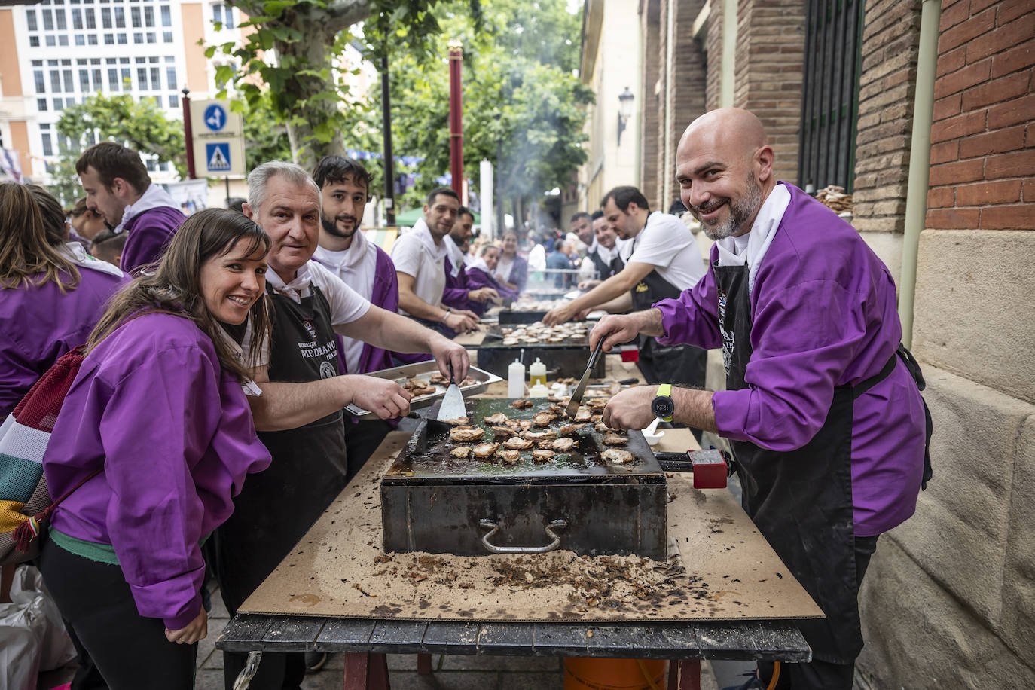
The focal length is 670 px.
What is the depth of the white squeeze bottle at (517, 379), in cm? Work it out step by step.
Opposite edges: (516, 360), (516, 398)
Actual span: about 21.7 cm
Span in pixels = 398 - 360 = 38 px
Distance from the camera = focal length * actual span / span in pixels = 670 * 21.7 / 38 = 382.6 cm
